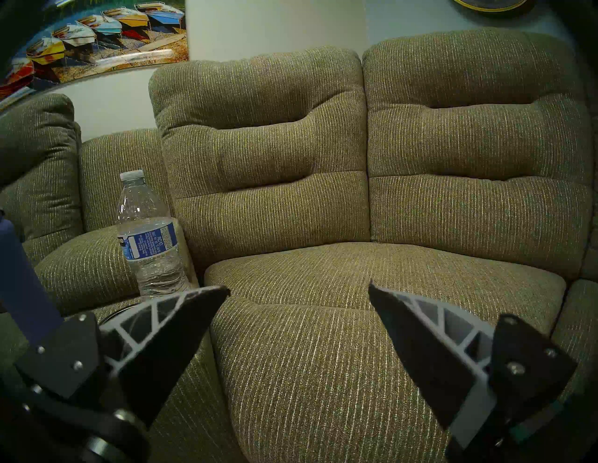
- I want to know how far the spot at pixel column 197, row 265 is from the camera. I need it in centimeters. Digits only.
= 70.5
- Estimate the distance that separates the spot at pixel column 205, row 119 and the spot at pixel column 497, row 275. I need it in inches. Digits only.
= 34.0
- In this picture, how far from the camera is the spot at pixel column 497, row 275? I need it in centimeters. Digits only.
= 40.0
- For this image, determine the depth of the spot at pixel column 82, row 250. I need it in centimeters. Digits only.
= 36.7
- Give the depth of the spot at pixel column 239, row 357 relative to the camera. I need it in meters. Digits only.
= 0.304
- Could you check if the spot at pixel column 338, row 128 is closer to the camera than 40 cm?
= No
